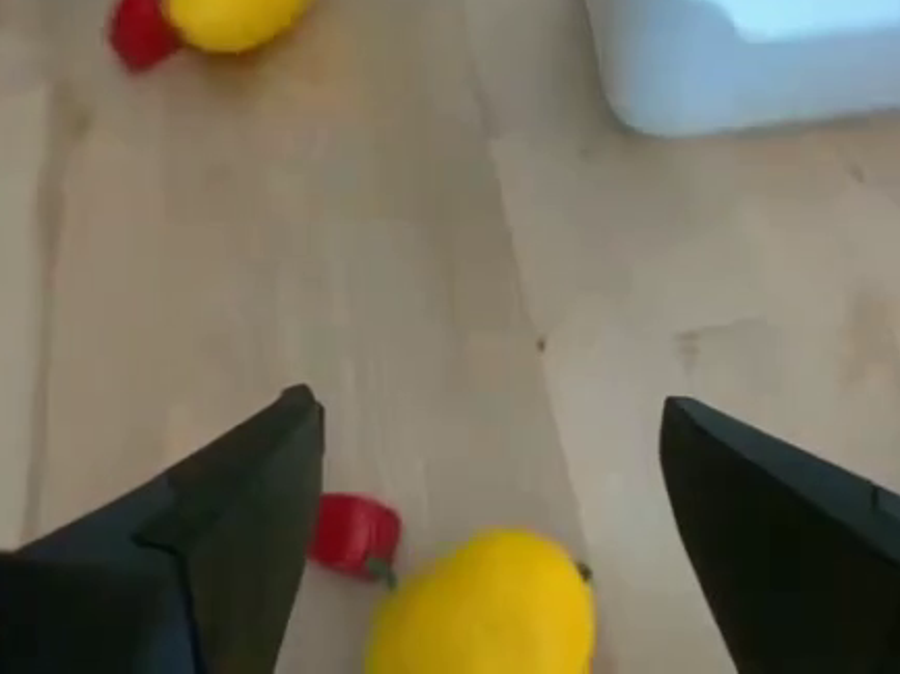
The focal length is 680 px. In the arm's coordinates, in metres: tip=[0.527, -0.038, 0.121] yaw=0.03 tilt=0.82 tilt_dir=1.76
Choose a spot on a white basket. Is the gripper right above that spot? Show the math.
White basket: at (768, 81)
Where the gripper would land: (536, 520)
Error right in the picture ~ 0.090 m
Error up in the picture ~ 0.140 m
Picture right, in the arm's axes = (cos(yaw), sin(yaw)) = (cos(0.03), sin(0.03)) = (1.000, 0.030)
Picture up, in the arm's axes = (-sin(yaw), cos(yaw)) = (-0.030, 1.000)
Move = error right * picture right + error up * picture up = 0.090 * (1.000, 0.030) + 0.140 * (-0.030, 1.000) = (0.086, 0.143) m
New position = tip + move = (0.527, -0.038) + (0.086, 0.143) = (0.613, 0.105) m
Length of the move = sqrt(0.086**2 + 0.143**2) = 0.167 m
Lined up (within 0.02 m)? 0.167 >= 0.02, so no
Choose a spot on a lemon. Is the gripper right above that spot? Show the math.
Lemon: at (486, 602)
Where the gripper would land: (536, 520)
Error right in the picture ~ -0.012 m
Error up in the picture ~ -0.025 m
Picture right, in the arm's axes = (cos(yaw), sin(yaw)) = (cos(0.03), sin(0.03)) = (1.000, 0.030)
Picture up, in the arm's axes = (-sin(yaw), cos(yaw)) = (-0.030, 1.000)
Move = error right * picture right + error up * picture up = -0.012 * (1.000, 0.030) + (-0.025) * (-0.030, 1.000) = (-0.011, -0.025) m
New position = tip + move = (0.527, -0.038) + (-0.011, -0.025) = (0.516, -0.063) m
Length of the move = sqrt((-0.011)**2 + (-0.025)**2) = 0.027 m
Lined up (within 0.02 m)? 0.027 >= 0.02, so no
